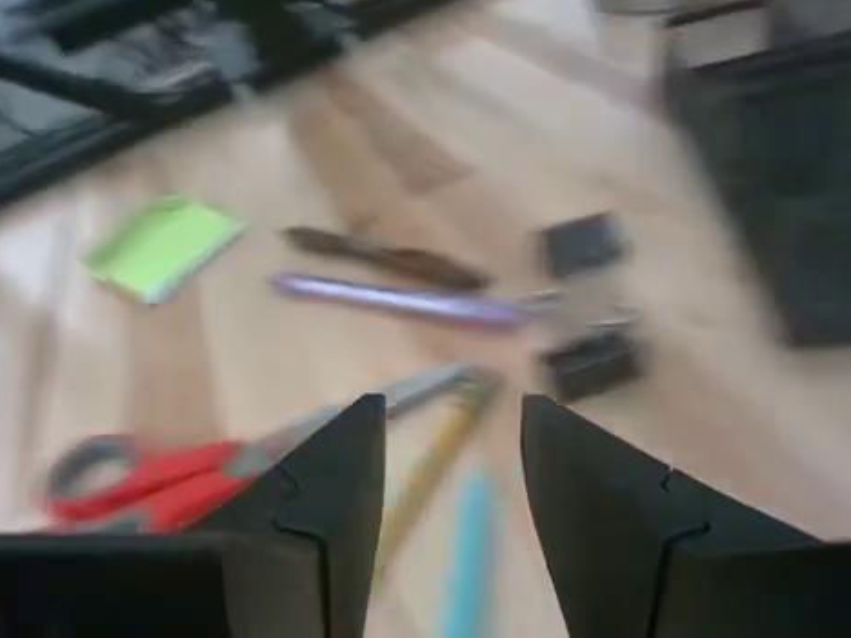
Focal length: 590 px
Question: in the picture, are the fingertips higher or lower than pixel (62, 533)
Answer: higher

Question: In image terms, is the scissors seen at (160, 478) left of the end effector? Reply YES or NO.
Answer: YES

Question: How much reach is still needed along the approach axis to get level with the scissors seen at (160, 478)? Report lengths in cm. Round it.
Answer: 10

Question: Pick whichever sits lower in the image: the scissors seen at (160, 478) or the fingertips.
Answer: the scissors seen at (160, 478)

